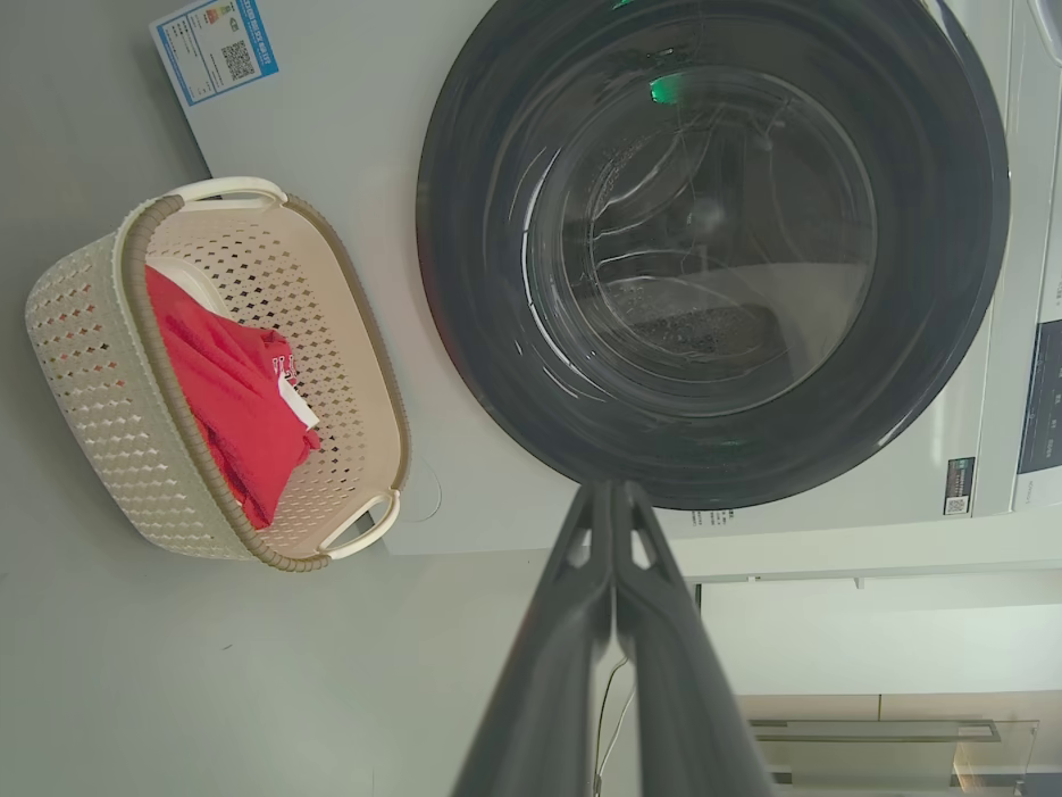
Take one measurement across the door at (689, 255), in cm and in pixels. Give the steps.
Actual size ≈ 47.4 cm
Edge pixels: (418, 255), (1003, 255)
Size in the image = 1003 - 418 = 585 px
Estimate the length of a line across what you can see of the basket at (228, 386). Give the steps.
Actual size ≈ 23.8 cm
Edge pixels: (84, 452), (374, 320)
Size in the image = √((374 - 84)² + (452 - 320)²) = 319 px
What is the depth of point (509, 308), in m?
0.500
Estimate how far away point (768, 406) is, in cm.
53.6
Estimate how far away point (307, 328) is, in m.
0.511
